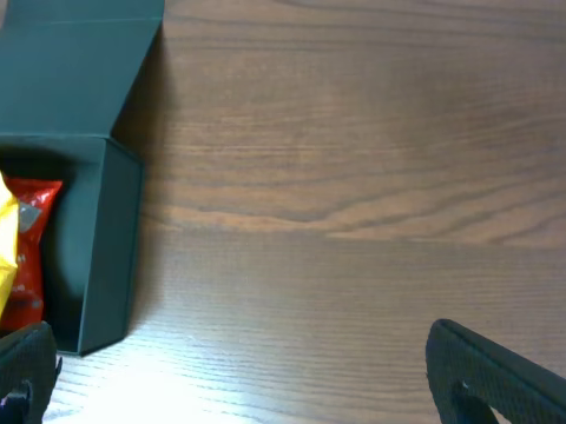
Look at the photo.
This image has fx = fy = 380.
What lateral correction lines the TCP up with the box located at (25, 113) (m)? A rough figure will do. Left 0.19 metres
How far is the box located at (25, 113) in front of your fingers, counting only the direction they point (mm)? 280 millimetres
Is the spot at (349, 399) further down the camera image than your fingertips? Yes
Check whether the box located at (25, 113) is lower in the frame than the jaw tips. No
